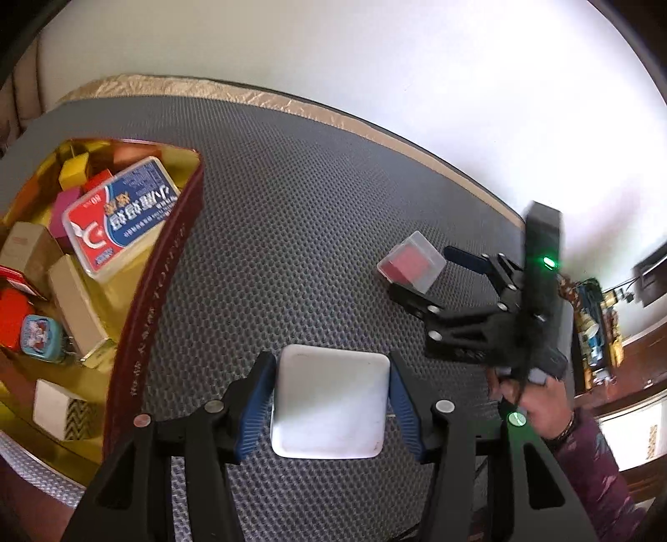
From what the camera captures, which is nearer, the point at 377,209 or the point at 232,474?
the point at 232,474

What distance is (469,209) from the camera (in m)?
0.414

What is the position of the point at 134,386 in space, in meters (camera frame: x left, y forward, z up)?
(0.120, 0.118, -0.063)

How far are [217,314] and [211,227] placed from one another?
0.080 metres

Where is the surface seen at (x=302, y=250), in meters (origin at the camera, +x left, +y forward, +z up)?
(0.021, 0.233, 0.033)

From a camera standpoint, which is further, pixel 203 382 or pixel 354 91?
pixel 354 91

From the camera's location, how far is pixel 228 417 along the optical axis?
0.072 meters

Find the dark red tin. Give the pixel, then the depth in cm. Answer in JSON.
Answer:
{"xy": [167, 267], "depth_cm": 15.7}

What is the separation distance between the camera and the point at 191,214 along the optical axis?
0.595 ft

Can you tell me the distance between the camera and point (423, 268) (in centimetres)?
23.2

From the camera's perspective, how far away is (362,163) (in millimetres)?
336

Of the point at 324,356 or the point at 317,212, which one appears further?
the point at 317,212

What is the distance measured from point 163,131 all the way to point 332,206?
0.245 metres

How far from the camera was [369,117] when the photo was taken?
1.385ft

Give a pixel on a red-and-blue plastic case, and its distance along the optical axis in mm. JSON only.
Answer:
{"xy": [121, 215], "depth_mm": 134}

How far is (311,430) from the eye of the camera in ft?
0.317

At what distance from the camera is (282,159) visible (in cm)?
27.7

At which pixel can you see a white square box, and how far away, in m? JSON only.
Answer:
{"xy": [329, 400], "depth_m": 0.100}

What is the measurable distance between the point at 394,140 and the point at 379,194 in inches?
7.48

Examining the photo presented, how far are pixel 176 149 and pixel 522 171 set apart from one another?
0.694 meters
